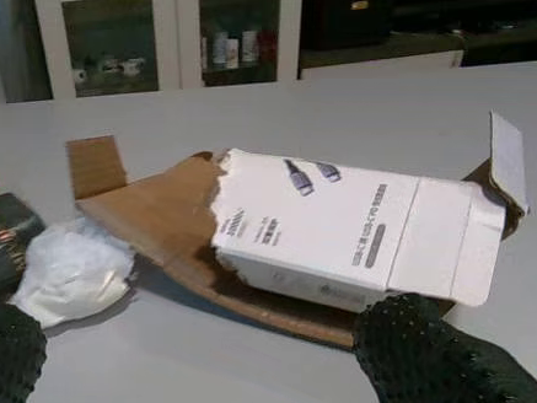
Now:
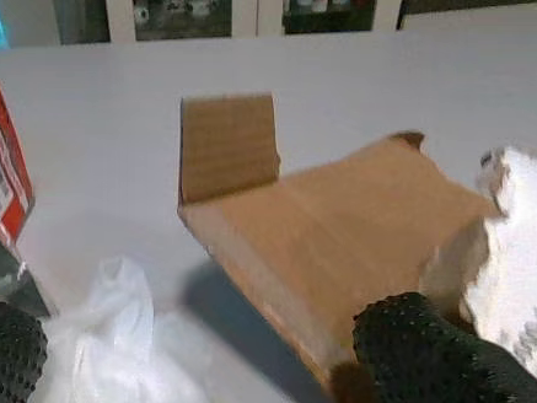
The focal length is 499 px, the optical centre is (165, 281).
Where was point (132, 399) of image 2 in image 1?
[93, 253]
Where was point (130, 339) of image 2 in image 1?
[90, 231]
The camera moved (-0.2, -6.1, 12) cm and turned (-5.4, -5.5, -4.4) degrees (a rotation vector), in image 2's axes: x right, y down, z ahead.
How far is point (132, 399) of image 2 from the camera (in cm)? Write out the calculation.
Match in image 1: (93, 253)
Lens distortion: small
With the camera's turn undone = (93, 253) rotated by (5.4, 5.5, 4.4) degrees = (145, 202)
Disparity in y = 202 - 399 = -197 px
Pixels from centre = 202 - 281 = -79 px
Depth = (focal length * move down - pixels from centre * move ahead) / disparity = (499 * (-6.1) - (-79) * 12) / (-197) = (-3043.9 - (-948)) / (-197) = -2095.9 / (-197) = 10.6 cm
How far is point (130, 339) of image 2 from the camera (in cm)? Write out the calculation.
Match in image 1: (90, 231)
Lens distortion: small
With the camera's turn undone = (90, 231) rotated by (5.4, 5.5, 4.4) degrees = (144, 180)
Disparity in y = 180 - 339 = -159 px
Pixels from centre = 180 - 281 = -101 px
Depth = (focal length * move down - pixels from centre * move ahead) / disparity = (499 * (-6.1) - (-101) * 12) / (-159) = (-3043.9 - (-1212)) / (-159) = -1831.9 / (-159) = 11.5 cm
